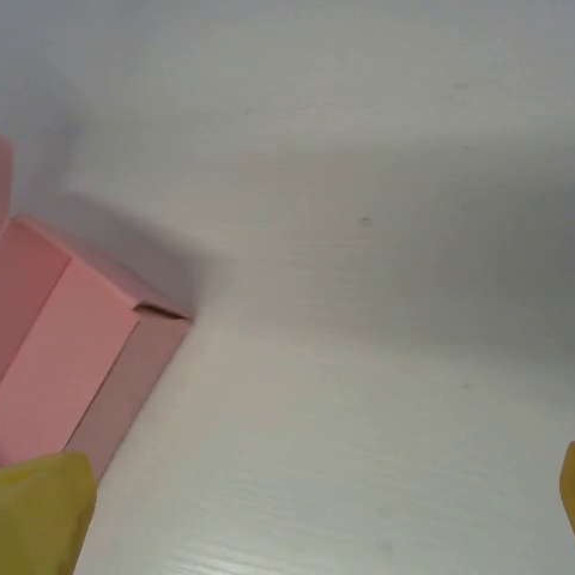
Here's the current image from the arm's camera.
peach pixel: no peach in view
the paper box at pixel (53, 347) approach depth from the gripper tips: 152 millimetres
